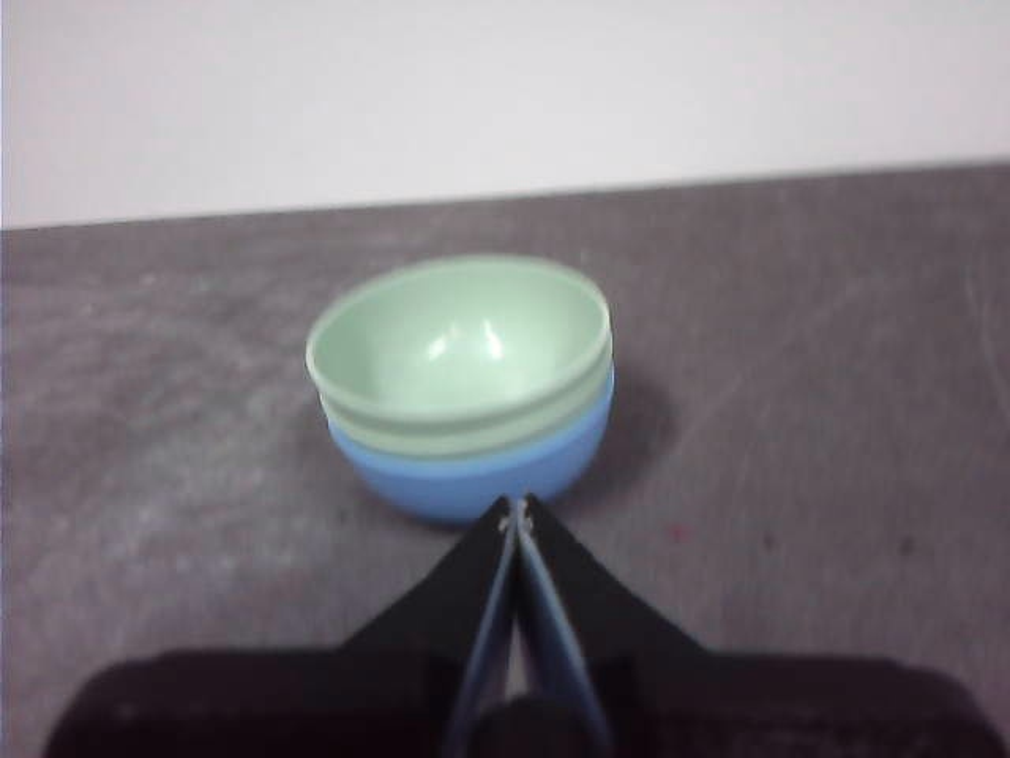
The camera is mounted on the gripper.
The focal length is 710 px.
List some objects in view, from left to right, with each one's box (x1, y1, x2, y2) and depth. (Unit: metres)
- light green bowl: [306, 254, 612, 456], 0.392 m
- blue bowl: [330, 368, 614, 523], 0.288 m

